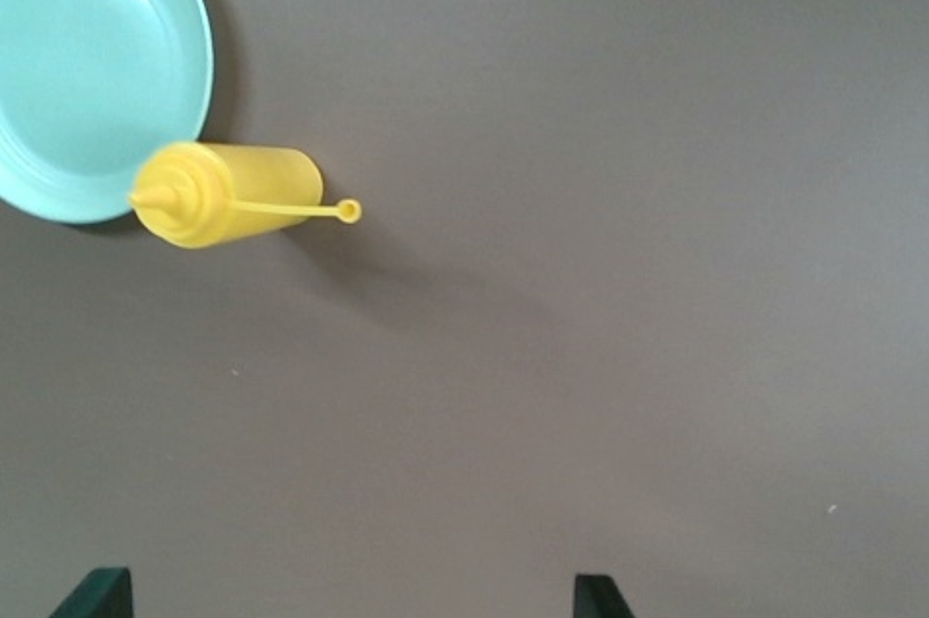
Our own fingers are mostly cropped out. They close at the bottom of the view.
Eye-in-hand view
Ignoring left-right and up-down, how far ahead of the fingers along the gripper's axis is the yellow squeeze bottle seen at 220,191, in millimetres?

about 183 mm

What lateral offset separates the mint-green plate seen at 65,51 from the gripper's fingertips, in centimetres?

20.7 cm left

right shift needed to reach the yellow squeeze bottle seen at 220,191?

no

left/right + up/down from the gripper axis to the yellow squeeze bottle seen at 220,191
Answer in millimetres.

71 mm left, 95 mm up

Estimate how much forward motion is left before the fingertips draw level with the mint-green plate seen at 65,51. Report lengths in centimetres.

about 34.2 cm

